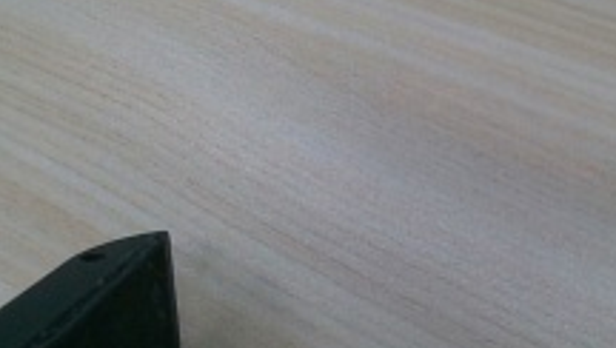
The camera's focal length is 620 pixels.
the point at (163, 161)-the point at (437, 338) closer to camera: point at (437, 338)
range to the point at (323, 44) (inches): 5.1
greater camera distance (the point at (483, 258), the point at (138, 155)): point at (138, 155)
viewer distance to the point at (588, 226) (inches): 3.9
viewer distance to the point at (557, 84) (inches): 4.6
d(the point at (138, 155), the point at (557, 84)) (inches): 3.2
